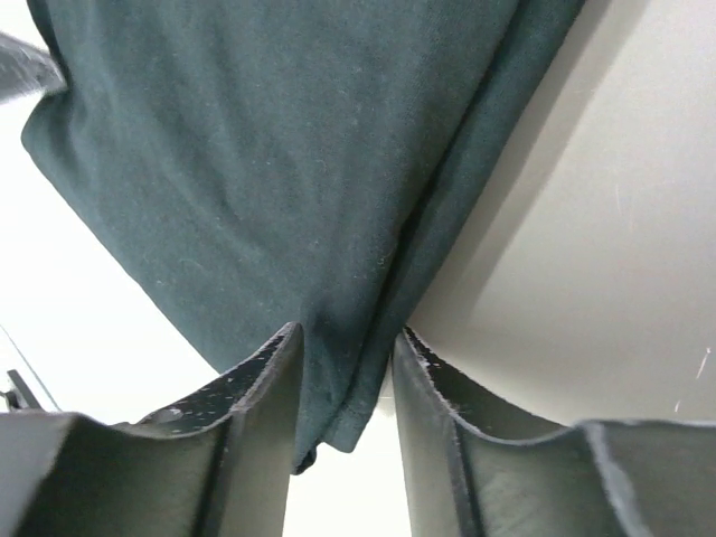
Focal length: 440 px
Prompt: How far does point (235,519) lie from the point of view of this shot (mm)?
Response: approx. 67 millimeters

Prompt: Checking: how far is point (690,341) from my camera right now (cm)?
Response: approx. 10 centimeters

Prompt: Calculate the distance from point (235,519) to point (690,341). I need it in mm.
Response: approx. 101 millimeters

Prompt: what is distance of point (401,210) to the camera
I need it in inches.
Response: approx. 5 inches

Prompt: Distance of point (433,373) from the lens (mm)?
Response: approx. 99 millimeters

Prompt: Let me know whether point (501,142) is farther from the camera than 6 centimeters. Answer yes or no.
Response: yes

